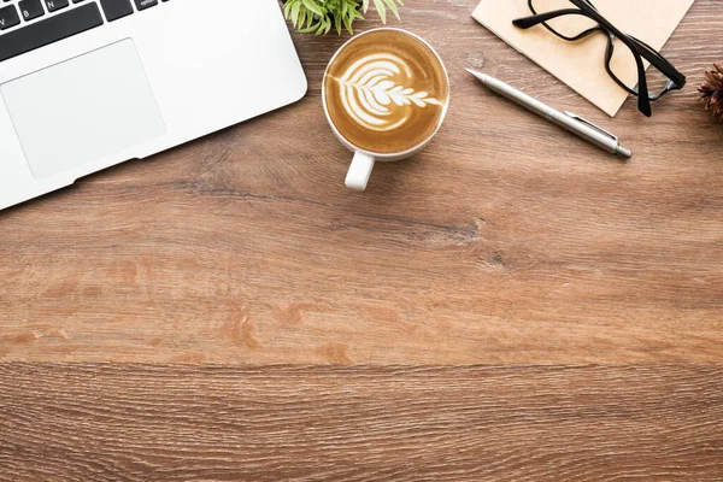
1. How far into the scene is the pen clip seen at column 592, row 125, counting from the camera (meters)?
Around 0.780 meters
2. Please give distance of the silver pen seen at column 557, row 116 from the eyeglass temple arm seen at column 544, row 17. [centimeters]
Around 7.5 centimeters
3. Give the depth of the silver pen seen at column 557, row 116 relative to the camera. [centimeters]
Around 77.5 centimeters
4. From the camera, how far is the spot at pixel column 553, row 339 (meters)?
Around 0.790 meters
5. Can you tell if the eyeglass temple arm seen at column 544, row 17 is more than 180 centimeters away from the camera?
No
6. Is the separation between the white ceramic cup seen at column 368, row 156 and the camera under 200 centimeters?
Yes
